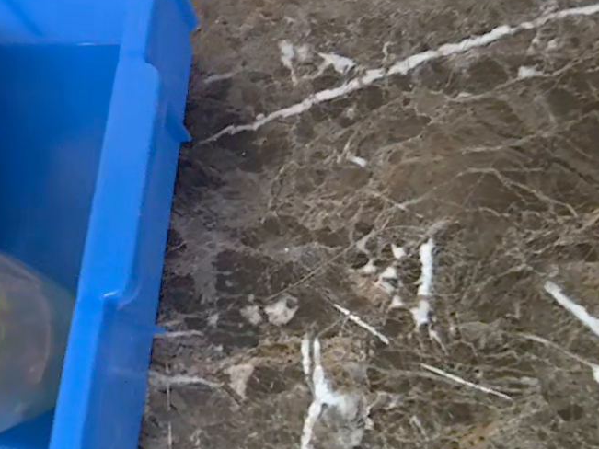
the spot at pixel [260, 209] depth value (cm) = 32.4
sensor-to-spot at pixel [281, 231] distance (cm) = 32.0
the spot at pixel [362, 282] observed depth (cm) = 30.9
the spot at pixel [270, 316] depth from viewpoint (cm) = 31.0
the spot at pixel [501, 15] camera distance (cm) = 33.5
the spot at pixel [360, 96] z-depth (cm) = 33.3
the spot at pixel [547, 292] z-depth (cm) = 29.8
